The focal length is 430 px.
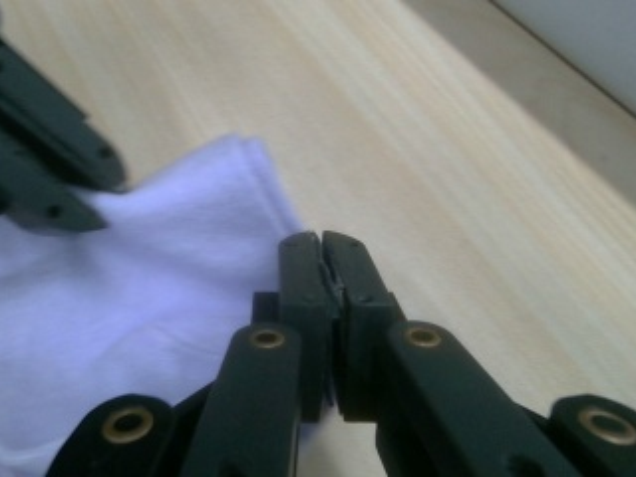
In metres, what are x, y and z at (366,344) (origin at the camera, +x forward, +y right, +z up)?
(0.073, 0.008, -0.018)

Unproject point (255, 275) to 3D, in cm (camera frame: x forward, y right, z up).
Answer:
(9.9, -1.5, -0.8)

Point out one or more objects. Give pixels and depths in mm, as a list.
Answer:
- sock (134, 289): 99 mm

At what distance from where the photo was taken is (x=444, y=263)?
138 millimetres

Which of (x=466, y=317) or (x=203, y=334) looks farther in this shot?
(x=466, y=317)

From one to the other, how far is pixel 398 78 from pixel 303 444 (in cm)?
13.1

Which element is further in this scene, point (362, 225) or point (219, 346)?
point (362, 225)

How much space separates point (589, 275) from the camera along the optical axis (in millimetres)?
140

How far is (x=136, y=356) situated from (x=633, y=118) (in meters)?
0.185

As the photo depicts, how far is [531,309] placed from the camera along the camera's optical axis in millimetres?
134

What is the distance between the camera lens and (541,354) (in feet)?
0.423

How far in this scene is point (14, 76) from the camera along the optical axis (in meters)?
0.088

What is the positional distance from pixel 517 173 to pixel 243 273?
0.105m

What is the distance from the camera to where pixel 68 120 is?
0.311 feet

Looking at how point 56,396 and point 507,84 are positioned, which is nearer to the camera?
point 56,396

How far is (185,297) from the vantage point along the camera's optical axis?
0.098 metres

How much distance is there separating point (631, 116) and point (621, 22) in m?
0.035

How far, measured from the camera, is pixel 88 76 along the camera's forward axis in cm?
15.5
